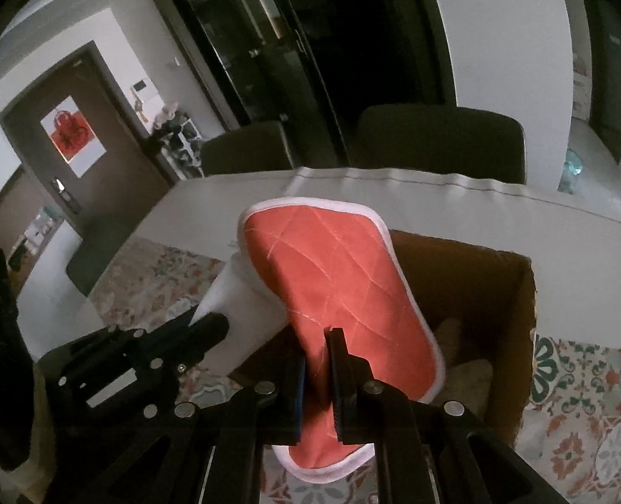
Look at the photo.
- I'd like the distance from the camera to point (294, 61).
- 1.25 m.
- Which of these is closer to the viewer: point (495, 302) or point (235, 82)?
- Point (495, 302).
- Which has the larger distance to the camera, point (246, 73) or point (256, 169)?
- Point (246, 73).
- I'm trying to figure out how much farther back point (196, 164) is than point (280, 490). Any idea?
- 1.72 m.
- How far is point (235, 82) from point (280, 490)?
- 2.03 m.
